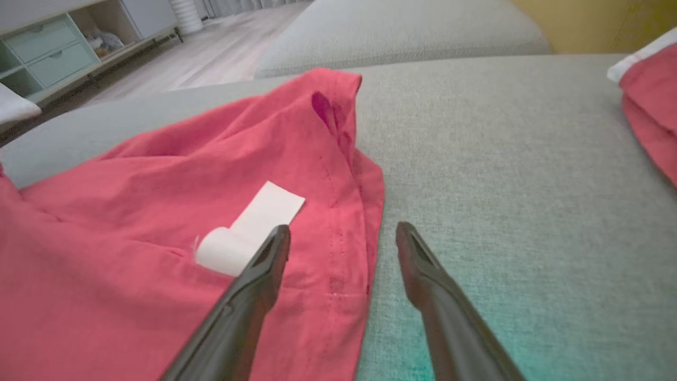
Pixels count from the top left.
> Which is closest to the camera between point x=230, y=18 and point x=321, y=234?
point x=321, y=234
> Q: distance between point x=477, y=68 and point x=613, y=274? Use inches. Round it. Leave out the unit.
9
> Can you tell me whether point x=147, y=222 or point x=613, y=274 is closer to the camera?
point x=613, y=274
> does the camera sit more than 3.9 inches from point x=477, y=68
Yes
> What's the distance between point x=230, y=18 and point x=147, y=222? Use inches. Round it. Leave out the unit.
148
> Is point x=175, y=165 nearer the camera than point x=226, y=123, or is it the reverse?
point x=175, y=165
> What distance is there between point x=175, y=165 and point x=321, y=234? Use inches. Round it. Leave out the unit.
4
